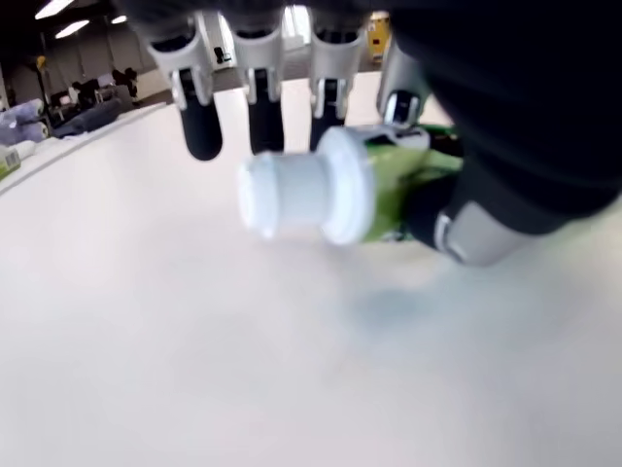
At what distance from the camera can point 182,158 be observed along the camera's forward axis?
31.9 centimetres

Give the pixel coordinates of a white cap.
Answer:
(302,195)
